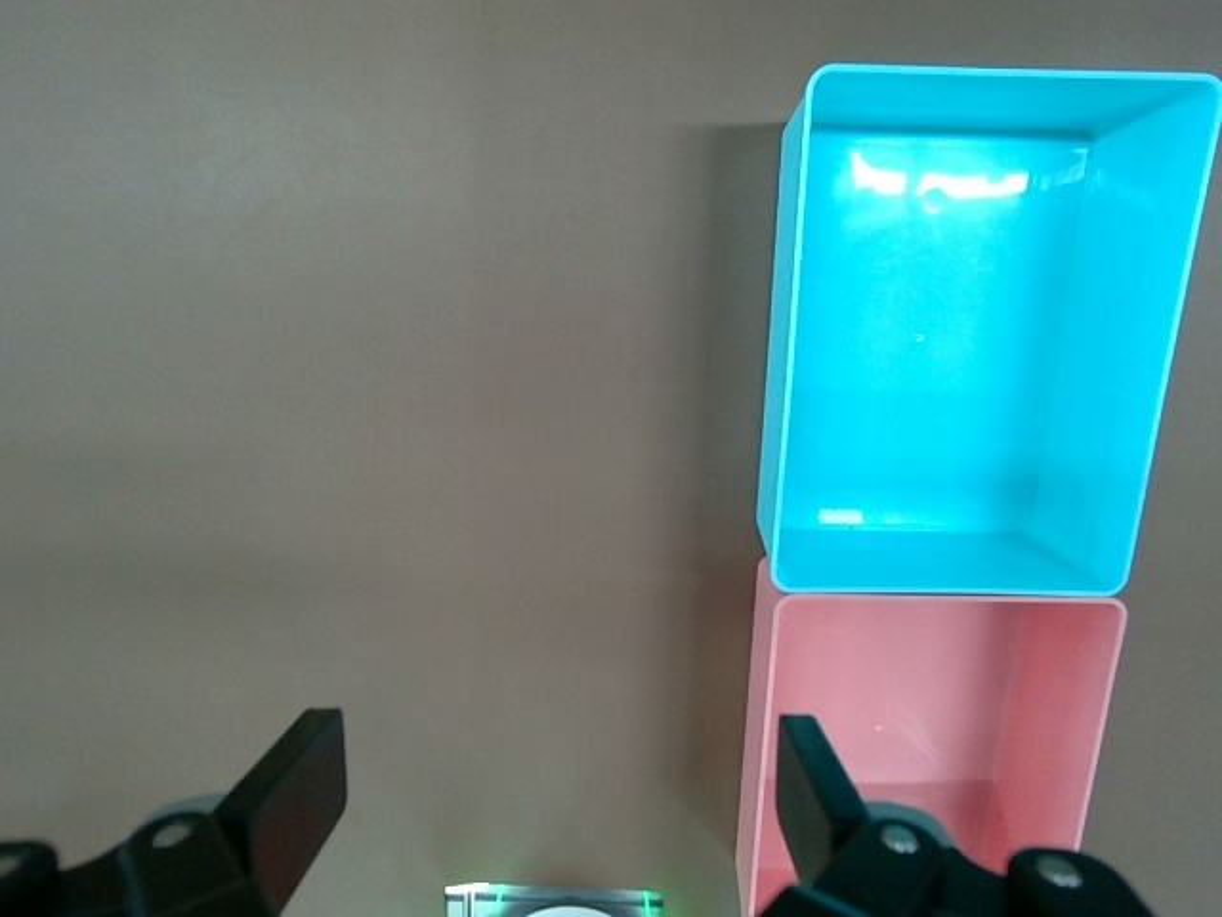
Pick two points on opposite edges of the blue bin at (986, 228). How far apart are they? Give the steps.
Real span ≈ 31.9 cm
Opposite edges: (969, 592), (1004, 71)
Span in the image = √((1004 − 969)² + (592 − 71)²) = 522 px
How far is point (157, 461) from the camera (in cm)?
56.5
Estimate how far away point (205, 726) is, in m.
0.622
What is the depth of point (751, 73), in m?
0.501
